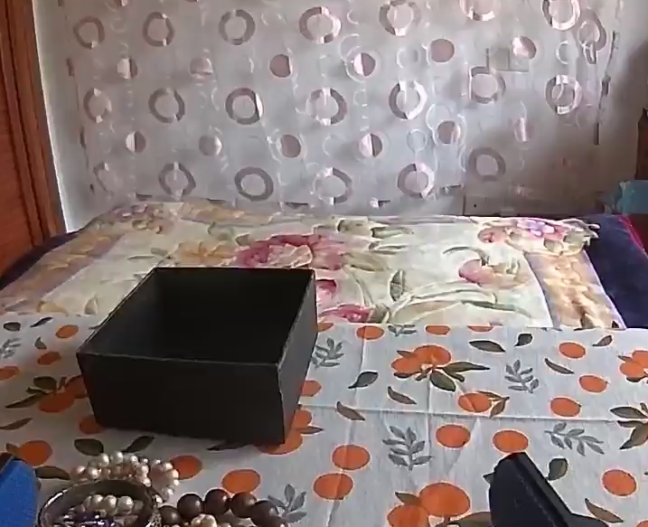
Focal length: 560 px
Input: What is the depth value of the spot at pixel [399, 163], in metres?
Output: 2.19
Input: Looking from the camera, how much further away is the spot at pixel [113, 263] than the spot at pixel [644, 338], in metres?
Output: 0.82
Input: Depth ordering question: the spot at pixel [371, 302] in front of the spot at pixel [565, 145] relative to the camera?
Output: yes
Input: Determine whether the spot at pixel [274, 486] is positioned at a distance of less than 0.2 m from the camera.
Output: no
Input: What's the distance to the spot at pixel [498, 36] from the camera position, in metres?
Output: 1.94
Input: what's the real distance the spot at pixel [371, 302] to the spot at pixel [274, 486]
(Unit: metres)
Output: 0.80
